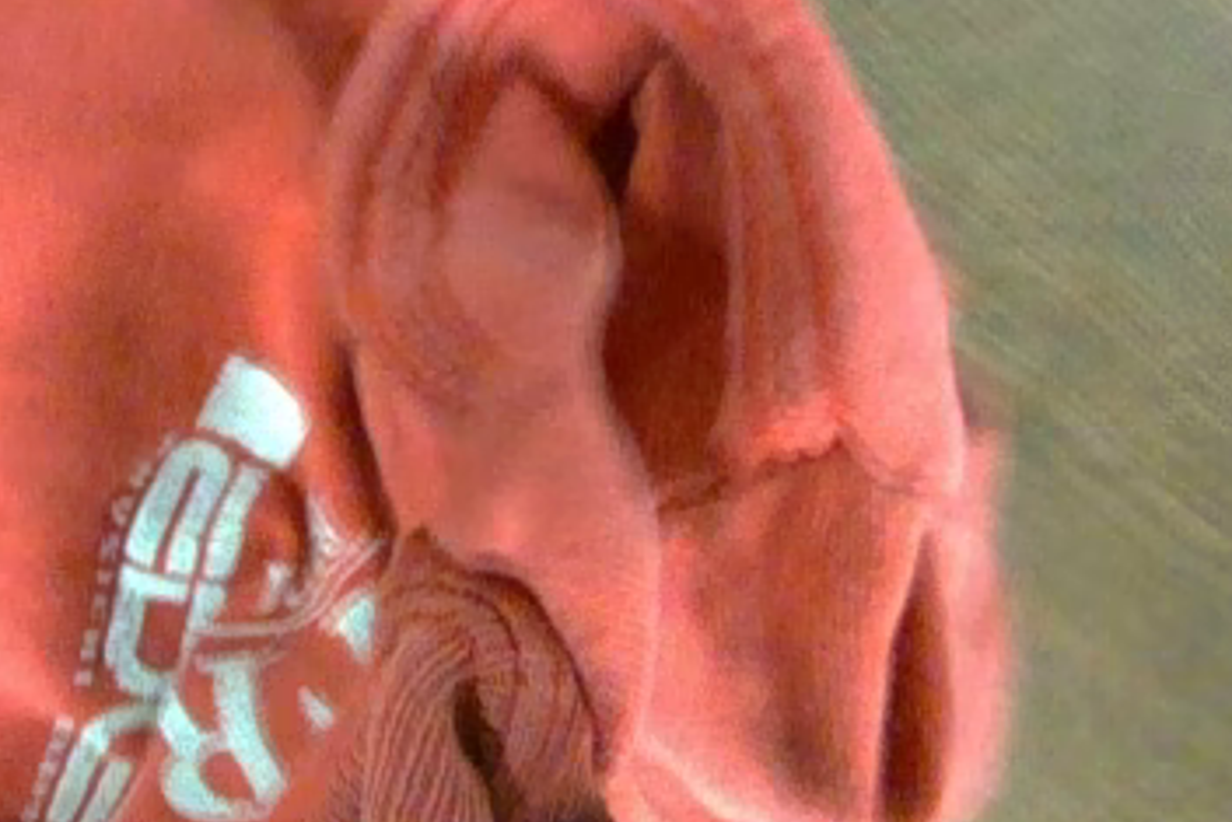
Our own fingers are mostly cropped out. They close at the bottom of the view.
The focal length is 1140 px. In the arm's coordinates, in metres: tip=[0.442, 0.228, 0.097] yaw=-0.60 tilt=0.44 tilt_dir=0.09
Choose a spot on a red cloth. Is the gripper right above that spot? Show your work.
Red cloth: pixel (99, 281)
Where the gripper would land: (276, 500)
Gap right in the picture ≈ -0.027 m
Gap up in the picture ≈ 0.040 m
Picture right, in the arm's axes = (cos(yaw), sin(yaw)) = (cos(-0.60), sin(-0.60)) = (0.825, -0.565)
Picture up, in the arm's axes = (-sin(yaw), cos(yaw)) = (0.565, 0.825)
Move = gap right × picture right + gap up × picture up = -0.027 × (0.825, -0.565) + 0.040 × (0.565, 0.825) = (0.000, 0.048) m
Target = tip + move = (0.442, 0.228) + (0.000, 0.048) = (0.442, 0.276) m
Distance to move = √(0.000² + 0.048²) = 0.048 m
Lined up (within 0.02 m)? 0.048 ≥ 0.02, so no
